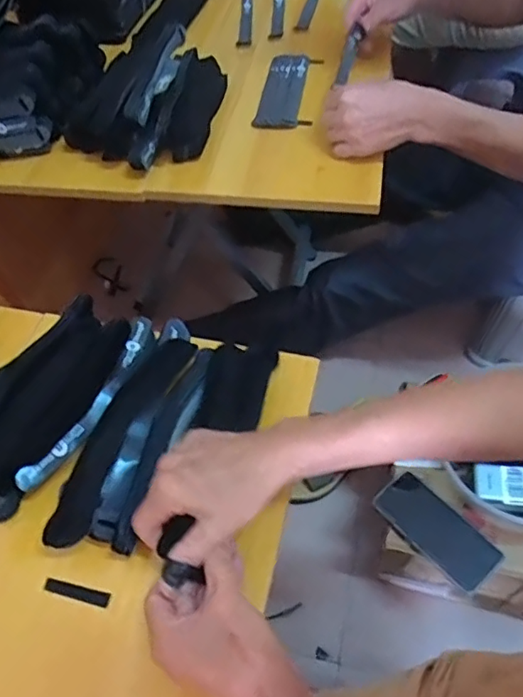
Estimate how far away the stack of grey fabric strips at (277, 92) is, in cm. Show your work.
Edges: (289, 54), (274, 128)
Real size ≈ 11.2 cm
Size in pixels = sqrt((289 - 274)^2 + (128 - 54)^2) = 76 px
Focal length ≈ 560 px
Distance from the camera = focal length * real size / size in pixels = 560 * 11.2 / 76 = 82.5 cm
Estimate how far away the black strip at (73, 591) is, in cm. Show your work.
Edges: (44, 584), (110, 601)
Real size ≈ 5.1 cm
Size in pixels = sqrt((110 - 44)^2 + (601 - 584)^2) = 68 px
Distance from the camera = focal length * real size / size in pixels = 560 * 5.1 / 68 = 42.0 cm
